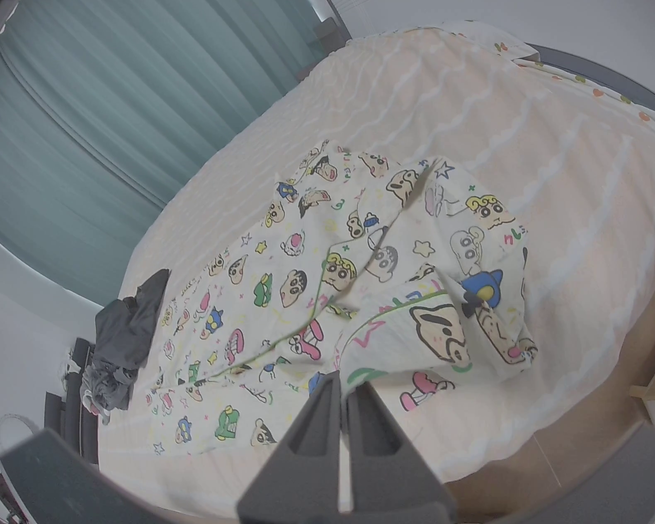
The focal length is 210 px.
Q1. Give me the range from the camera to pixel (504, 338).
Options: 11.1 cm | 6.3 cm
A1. 11.1 cm

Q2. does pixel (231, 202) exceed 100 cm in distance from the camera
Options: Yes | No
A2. No

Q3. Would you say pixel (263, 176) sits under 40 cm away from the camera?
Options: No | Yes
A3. No

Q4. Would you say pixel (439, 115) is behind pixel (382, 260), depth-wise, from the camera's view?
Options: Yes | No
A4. Yes

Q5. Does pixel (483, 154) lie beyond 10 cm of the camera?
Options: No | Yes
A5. Yes

